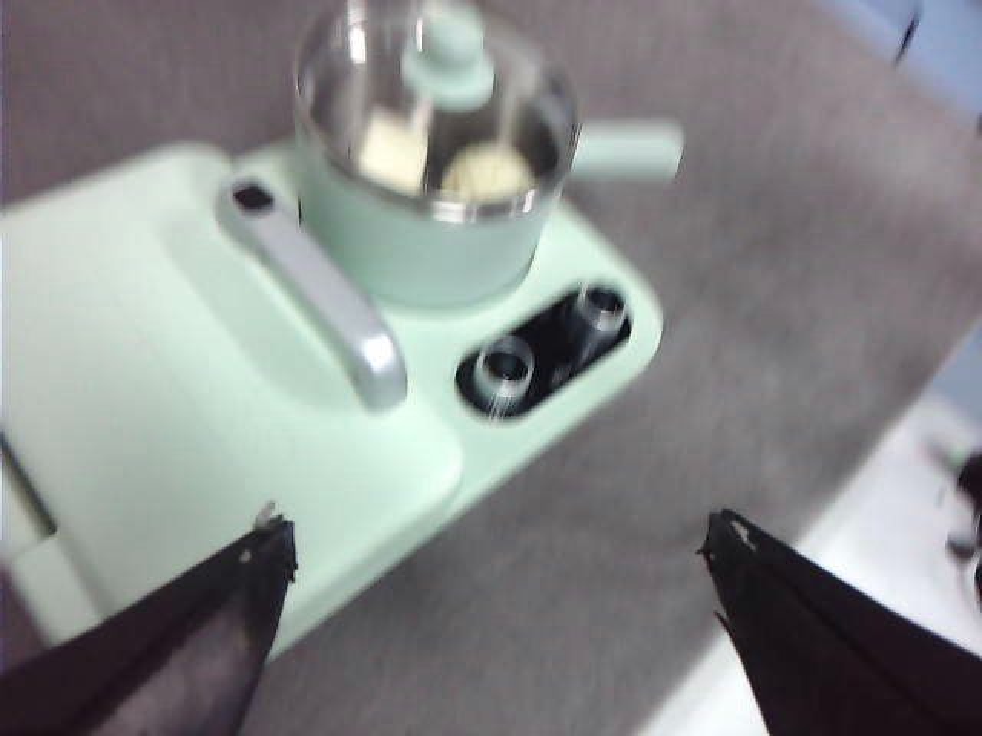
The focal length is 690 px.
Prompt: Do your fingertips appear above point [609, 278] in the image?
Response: No.

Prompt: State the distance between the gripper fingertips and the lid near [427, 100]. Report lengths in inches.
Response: Approximately 11.5 in.

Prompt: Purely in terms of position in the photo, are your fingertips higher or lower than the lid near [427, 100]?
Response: Lower.

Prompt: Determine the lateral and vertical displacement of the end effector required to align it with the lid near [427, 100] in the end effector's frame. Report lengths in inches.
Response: 1.6 in left and 2.9 in up.

